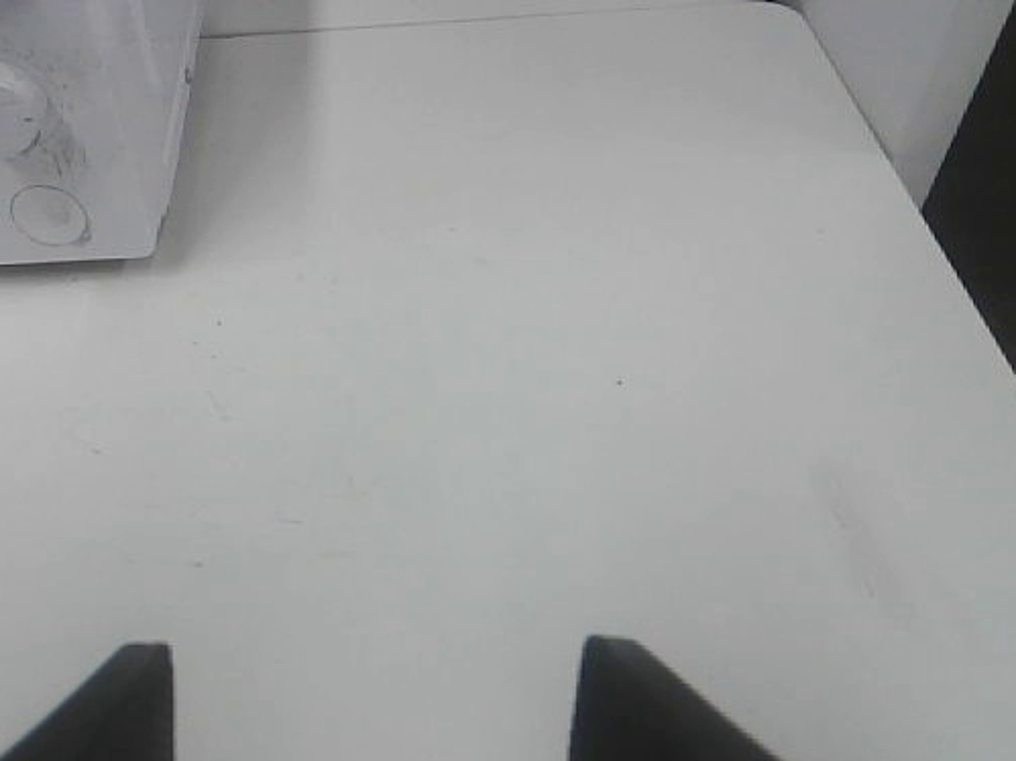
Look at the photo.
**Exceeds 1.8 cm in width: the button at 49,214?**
Yes.

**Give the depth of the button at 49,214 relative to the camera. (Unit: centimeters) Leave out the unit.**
50.0

